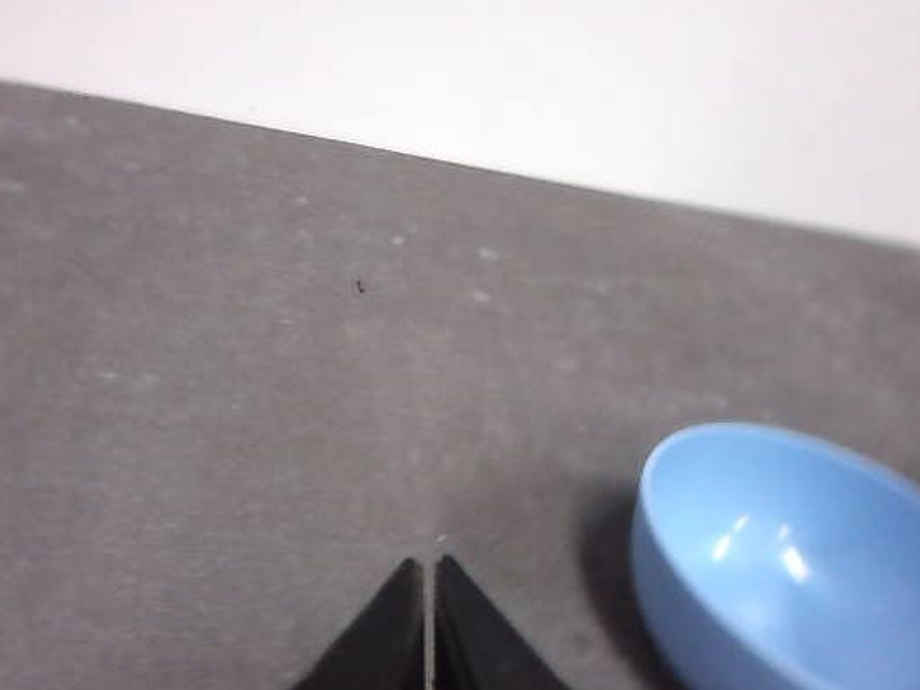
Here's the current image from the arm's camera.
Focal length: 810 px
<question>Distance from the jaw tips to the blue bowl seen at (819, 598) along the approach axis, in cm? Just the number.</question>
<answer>15.9</answer>
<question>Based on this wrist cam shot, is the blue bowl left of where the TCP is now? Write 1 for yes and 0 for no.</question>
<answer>0</answer>
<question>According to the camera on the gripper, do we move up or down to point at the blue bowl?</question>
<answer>down</answer>
